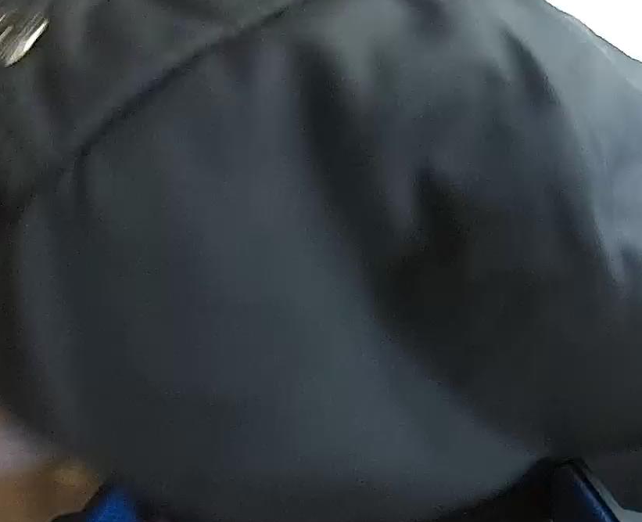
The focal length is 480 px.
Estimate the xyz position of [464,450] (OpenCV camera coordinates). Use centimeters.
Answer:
(2.7, 3.5, 8.3)

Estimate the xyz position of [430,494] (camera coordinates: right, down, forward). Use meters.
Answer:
(0.020, 0.043, 0.081)

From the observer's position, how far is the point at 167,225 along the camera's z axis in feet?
0.253

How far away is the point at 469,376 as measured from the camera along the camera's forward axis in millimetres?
82

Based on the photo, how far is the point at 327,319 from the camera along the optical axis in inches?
3.11

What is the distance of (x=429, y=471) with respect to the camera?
0.081 m

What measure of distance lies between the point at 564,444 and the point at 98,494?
9.6 centimetres

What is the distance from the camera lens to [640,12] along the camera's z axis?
25.0cm

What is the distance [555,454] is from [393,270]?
5.3cm

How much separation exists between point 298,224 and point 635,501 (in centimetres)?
9.6

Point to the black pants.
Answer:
(349, 225)

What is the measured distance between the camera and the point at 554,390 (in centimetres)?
8.1

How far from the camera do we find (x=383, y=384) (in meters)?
0.080

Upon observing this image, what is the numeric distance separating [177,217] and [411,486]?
0.207 feet

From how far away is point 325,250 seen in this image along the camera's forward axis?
0.080 metres
